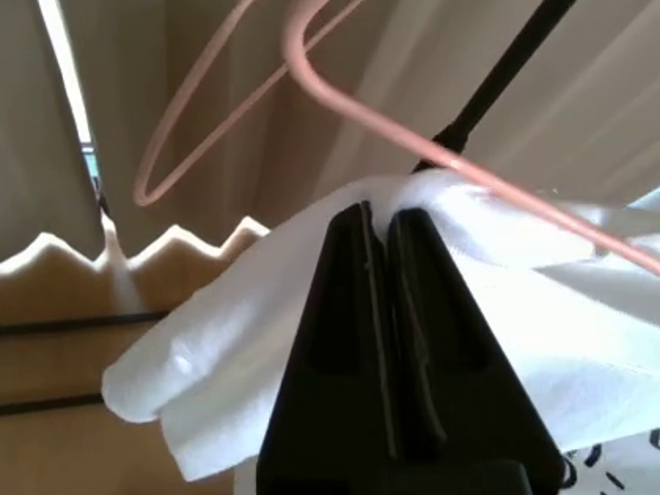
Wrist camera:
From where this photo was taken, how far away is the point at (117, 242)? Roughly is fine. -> That's 128 cm.
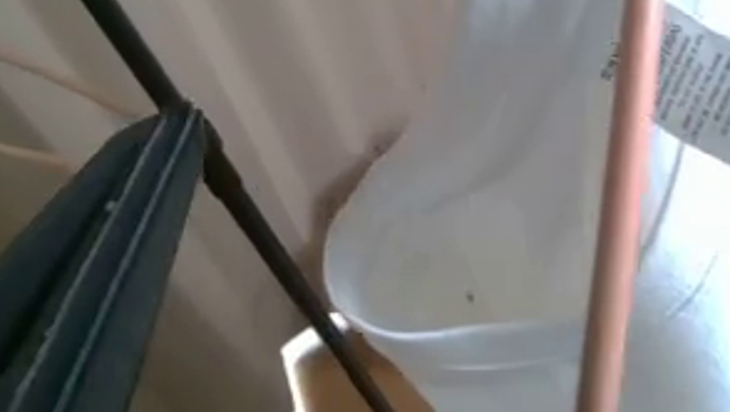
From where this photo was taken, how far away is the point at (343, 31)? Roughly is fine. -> That's 135 cm.
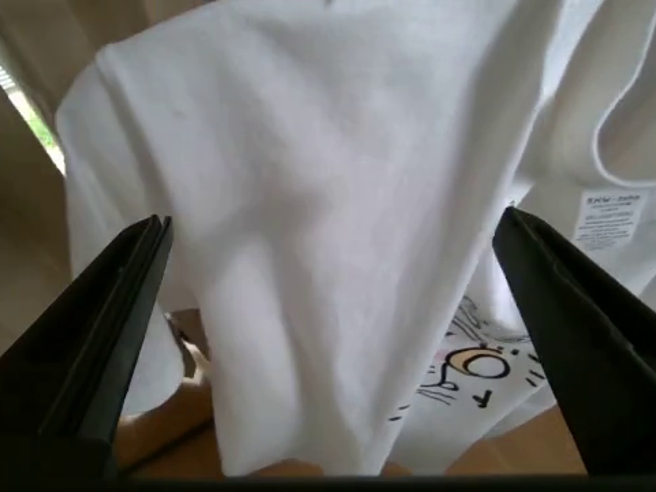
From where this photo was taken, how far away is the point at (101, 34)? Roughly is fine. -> That's 62 cm.
